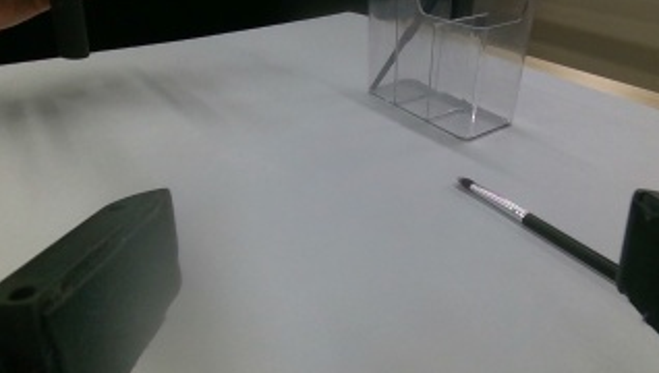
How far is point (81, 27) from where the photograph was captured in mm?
398

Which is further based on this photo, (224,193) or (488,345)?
(224,193)

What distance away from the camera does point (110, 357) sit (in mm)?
65

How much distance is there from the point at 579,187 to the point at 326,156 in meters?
0.170

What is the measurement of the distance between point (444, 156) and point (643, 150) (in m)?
0.148

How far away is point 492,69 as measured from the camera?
0.311 m

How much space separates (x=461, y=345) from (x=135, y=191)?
0.723ft

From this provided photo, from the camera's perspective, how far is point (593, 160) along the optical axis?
1.002ft

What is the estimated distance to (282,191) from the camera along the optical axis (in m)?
0.290

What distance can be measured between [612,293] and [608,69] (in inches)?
58.07

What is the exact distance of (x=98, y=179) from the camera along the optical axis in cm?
31.3

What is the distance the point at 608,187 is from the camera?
0.278 meters

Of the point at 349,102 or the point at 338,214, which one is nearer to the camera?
the point at 338,214

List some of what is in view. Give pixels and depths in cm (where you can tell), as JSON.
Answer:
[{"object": "clear plastic organizer", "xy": [450, 52]}, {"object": "black brush", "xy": [537, 224], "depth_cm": 24.4}]

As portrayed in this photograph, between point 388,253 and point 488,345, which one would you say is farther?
point 388,253

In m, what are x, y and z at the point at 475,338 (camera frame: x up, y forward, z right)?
(-0.065, 0.189, 0.062)

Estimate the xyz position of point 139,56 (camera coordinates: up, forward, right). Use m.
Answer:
(0.152, 0.535, -0.221)

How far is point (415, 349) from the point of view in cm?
18.7
